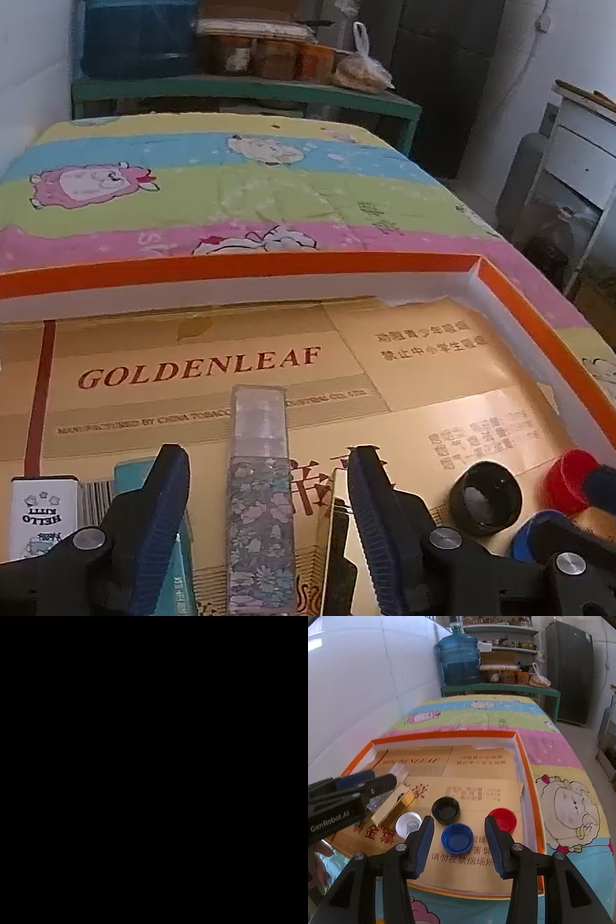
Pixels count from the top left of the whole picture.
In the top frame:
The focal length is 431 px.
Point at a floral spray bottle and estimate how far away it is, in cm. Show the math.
Position in the image: (261, 516)
Opposite edges: (226, 503), (293, 501)
Size in pixels = sqrt((293 - 226)**2 + (503 - 501)**2) = 67 px
Actual size ~ 2.1 cm
Depth = focal length * actual size / size in pixels = 431 * 2.1 / 67 = 13.5 cm
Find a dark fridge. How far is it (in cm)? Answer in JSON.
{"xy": [433, 28], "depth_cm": 148.2}
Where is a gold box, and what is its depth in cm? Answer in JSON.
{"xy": [339, 572], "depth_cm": 11.7}
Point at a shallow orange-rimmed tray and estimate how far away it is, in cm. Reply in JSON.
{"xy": [211, 272], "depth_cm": 21.4}
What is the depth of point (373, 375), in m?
0.203
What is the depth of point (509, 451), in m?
0.178
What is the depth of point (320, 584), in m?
0.119
